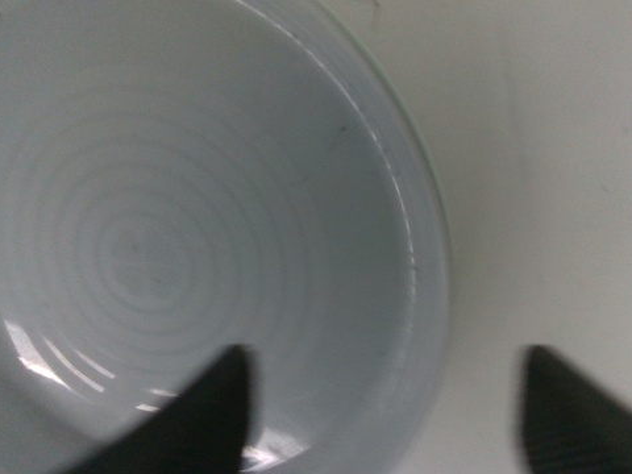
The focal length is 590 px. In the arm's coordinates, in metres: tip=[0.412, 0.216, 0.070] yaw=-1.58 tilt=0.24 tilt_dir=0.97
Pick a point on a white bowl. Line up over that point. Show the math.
White bowl: pixel (184, 204)
Spot straight below the gripper: (408, 309)
Error right in the image ≈ -0.067 m
Error up in the image ≈ 0.028 m
Image right, in the arm's axes = (cos(yaw), sin(yaw)) = (cos(-1.58), sin(-1.58)) = (-0.009, -1.000)
Image up, in the arm's axes = (-sin(yaw), cos(yaw)) = (1.000, -0.009)
Move = error right * image right + error up * image up = -0.067 * (-0.009, -1.000) + 0.028 * (1.000, -0.009) = (0.029, 0.067) m
Target = tip + move = (0.412, 0.216) + (0.029, 0.067) = (0.441, 0.283) m
Length of the move = sqrt(0.029^2 + 0.067^2) = 0.073 m
Already lined up (within 0.02 m)? 0.073 >= 0.02, so no
